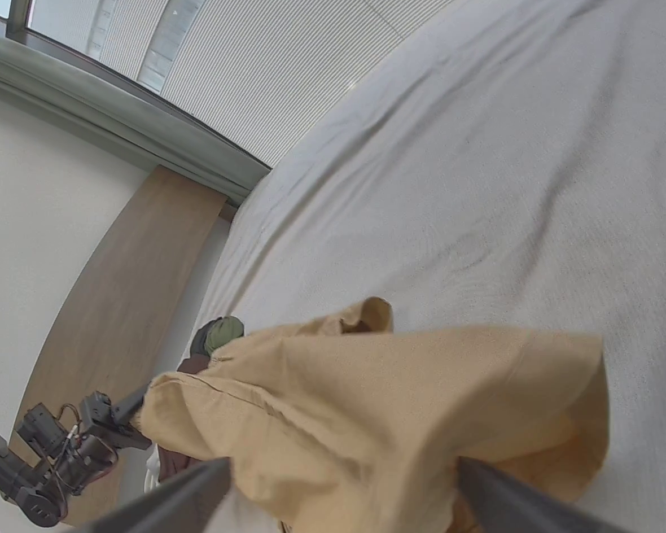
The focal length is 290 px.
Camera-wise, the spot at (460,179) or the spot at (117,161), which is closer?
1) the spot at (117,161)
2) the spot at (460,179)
2)
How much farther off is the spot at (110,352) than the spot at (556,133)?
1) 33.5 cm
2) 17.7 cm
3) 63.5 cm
3)
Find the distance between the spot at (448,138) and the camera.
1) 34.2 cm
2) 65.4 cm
1)
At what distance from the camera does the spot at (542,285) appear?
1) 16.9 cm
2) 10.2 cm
1)
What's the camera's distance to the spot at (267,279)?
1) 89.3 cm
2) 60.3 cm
2)
